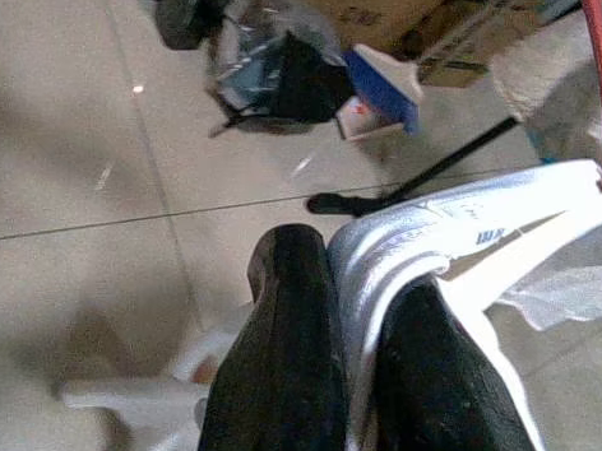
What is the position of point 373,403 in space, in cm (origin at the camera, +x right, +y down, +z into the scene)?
(1.0, 2.4, 6.8)

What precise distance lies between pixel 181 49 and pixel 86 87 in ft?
0.746

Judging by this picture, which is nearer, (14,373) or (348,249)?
(348,249)

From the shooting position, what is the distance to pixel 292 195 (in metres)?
1.055

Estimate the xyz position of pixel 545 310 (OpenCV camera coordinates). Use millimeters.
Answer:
(404, 140, 847)

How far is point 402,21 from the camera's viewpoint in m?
1.162

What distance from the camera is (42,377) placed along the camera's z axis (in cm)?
71.3

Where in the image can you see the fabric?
[490,236]

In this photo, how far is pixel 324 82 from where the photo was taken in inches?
40.56

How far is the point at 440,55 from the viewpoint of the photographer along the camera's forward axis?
1.171 meters

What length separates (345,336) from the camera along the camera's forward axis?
0.071 m

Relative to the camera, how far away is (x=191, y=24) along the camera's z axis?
99.8cm

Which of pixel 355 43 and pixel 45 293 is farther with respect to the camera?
pixel 355 43

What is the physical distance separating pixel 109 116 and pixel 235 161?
247 mm

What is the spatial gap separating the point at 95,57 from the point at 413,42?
0.748m

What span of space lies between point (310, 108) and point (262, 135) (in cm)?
12.5

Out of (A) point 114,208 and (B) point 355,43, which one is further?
(B) point 355,43

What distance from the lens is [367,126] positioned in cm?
120.1
